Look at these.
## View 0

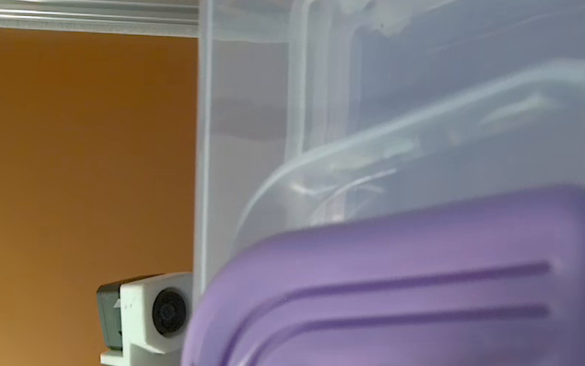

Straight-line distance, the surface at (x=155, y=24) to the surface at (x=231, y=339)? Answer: 0.770 m
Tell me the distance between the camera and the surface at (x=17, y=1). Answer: 0.724 m
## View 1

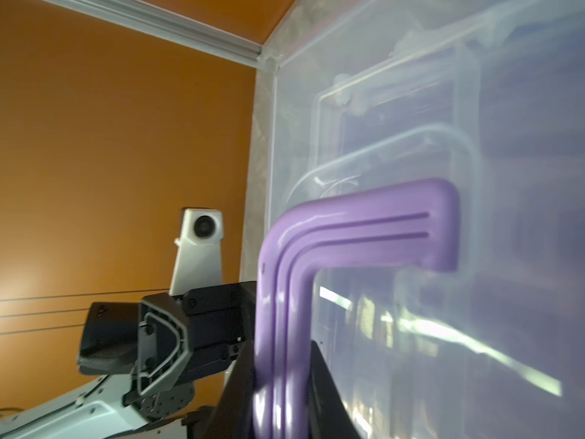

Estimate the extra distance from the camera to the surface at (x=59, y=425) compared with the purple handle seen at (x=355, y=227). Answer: 0.202 m
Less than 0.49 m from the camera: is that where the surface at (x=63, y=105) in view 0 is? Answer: No
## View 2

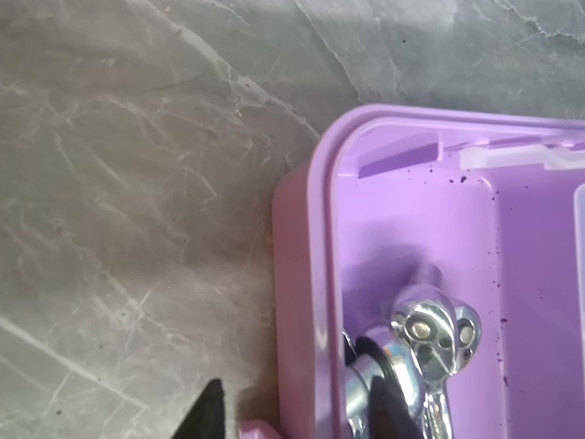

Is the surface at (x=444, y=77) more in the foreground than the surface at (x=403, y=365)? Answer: No
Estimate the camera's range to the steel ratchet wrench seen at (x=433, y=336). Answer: 0.154 m
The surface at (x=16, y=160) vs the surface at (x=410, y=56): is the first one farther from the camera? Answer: No
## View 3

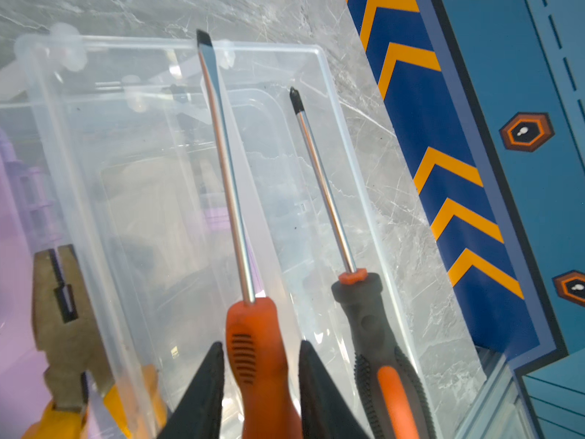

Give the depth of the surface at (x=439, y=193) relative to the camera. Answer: 0.442 m
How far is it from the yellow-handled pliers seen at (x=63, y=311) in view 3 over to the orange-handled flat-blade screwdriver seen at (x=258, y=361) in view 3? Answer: 0.080 m
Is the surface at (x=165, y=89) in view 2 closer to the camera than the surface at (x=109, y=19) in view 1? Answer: Yes
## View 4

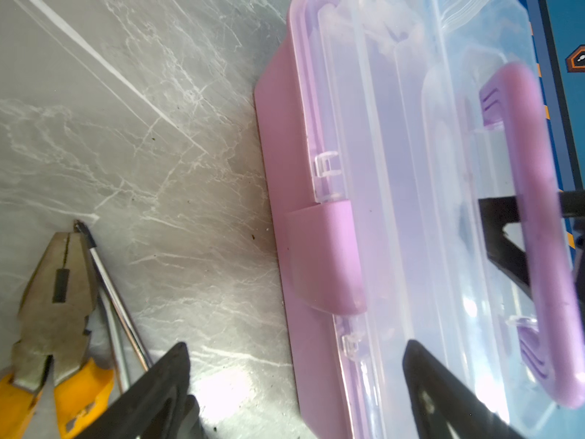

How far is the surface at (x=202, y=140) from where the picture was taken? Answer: 0.165 m
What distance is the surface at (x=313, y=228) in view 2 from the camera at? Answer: 0.091 m
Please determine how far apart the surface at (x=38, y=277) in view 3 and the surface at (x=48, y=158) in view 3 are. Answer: 0.052 m
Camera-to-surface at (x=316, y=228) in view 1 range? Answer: 0.067 m
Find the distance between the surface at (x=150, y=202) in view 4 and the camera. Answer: 0.146 m
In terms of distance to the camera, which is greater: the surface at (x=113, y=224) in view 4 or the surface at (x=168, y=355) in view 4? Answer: The surface at (x=113, y=224) in view 4
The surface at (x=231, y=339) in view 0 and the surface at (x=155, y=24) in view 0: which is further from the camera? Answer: The surface at (x=155, y=24) in view 0
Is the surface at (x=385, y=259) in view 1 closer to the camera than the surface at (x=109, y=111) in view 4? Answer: Yes
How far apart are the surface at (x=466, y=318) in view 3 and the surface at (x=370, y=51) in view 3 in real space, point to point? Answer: 0.474 m
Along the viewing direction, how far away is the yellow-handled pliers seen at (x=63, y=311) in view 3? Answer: 0.088 m
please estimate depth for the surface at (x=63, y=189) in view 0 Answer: 0.723 m
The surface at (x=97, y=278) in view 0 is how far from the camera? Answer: 0.714 m
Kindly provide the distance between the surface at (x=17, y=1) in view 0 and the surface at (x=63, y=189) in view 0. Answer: 0.265 m
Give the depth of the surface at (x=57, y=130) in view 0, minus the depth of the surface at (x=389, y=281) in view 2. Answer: 0.556 m
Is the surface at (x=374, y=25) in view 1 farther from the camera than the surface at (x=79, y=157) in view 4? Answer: Yes
